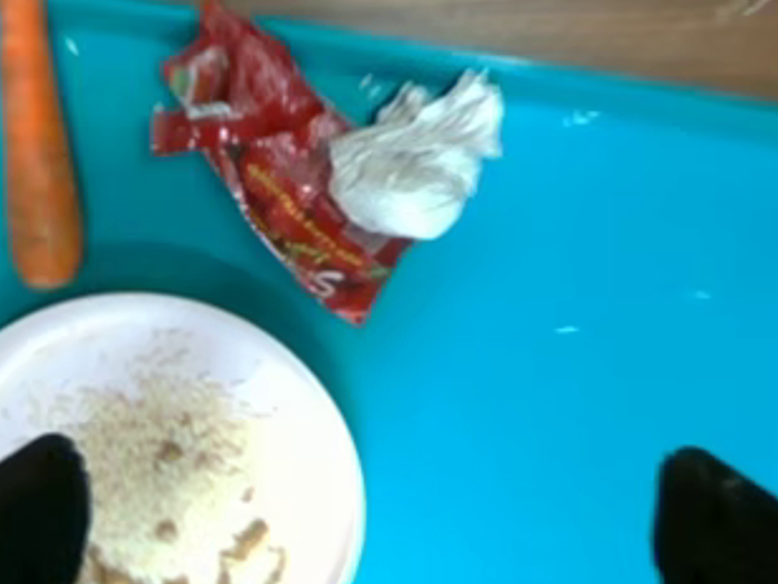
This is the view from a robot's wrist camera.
1. If I want to set a napkin beside the red wrapper at (256, 120) on the side facing the white tissue at (407, 163), which side of the red wrapper at (256, 120) is that in the image, left or right?
Right.
2. Suppose the white tissue at (407, 163) gets towed away from the red wrapper at (256, 120). Which side of the white tissue at (407, 163) is at the back, right or left?
Left.
